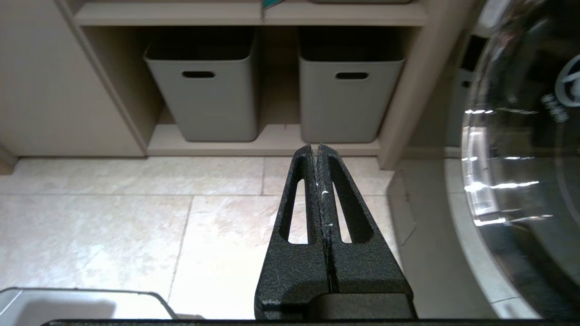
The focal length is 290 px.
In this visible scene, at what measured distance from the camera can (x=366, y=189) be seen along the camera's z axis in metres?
0.885

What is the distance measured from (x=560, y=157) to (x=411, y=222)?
0.379 meters

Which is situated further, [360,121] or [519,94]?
[360,121]

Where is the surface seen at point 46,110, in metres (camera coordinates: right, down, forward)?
(-0.637, -0.141, 0.763)

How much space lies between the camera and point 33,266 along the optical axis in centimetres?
72.9

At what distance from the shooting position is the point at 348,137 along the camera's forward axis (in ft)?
2.977

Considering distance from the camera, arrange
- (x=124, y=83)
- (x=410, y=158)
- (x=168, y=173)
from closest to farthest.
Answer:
(x=410, y=158) < (x=124, y=83) < (x=168, y=173)

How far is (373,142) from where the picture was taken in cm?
93.5

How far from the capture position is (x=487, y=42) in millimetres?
393

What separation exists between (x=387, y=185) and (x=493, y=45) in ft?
1.820

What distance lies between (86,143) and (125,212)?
250mm

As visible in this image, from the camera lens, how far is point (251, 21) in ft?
1.997

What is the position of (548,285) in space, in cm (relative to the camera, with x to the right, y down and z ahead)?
(29.5, 13.8, 33.1)

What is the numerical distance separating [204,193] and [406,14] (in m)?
0.688

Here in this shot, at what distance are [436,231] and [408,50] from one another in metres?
0.417

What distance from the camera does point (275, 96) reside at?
3.546 ft

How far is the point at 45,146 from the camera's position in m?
0.878

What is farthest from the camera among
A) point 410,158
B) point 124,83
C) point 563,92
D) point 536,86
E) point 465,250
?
point 124,83

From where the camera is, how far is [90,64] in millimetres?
662

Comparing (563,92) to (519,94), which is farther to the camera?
(519,94)

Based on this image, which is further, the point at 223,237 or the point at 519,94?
the point at 223,237

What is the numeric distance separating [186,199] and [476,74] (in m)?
0.755

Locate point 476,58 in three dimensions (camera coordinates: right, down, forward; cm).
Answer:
(26.8, -15.2, 41.9)
